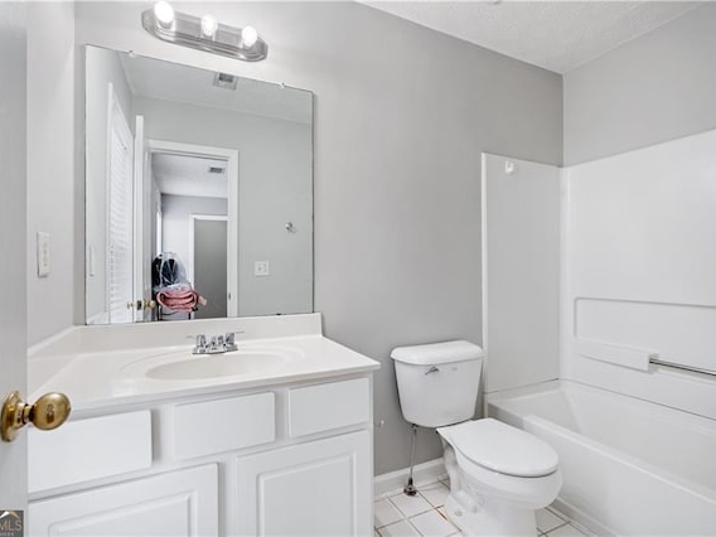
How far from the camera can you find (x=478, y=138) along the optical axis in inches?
83.3

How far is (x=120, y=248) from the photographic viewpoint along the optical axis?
1403mm

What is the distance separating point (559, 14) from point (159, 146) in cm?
199

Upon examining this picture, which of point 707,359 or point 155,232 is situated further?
point 707,359

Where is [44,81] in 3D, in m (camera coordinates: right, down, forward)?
(-0.90, -0.54, 1.04)

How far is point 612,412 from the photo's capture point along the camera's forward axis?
213cm

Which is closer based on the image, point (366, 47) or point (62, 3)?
point (62, 3)

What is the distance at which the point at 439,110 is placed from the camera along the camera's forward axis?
1.99 m

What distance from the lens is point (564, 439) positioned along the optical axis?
5.66 feet

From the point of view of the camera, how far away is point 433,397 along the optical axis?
1746 millimetres

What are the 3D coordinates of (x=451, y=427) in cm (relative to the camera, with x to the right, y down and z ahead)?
(42, 72, 170)

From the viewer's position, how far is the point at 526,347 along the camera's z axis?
2.27 meters

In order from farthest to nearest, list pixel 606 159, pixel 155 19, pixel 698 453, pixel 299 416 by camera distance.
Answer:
pixel 606 159 > pixel 698 453 > pixel 155 19 > pixel 299 416

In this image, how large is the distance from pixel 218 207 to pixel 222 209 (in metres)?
0.02

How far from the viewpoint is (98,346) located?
1299 mm

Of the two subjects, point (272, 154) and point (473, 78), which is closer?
point (272, 154)

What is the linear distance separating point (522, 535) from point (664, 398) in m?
1.11

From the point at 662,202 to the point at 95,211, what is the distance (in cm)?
262

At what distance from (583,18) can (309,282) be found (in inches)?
75.3

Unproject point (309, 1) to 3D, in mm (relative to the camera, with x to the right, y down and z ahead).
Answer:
(-219, -1192, 1667)

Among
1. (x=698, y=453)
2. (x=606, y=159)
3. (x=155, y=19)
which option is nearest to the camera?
(x=155, y=19)

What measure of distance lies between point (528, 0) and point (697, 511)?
7.18ft

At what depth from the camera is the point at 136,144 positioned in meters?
1.41
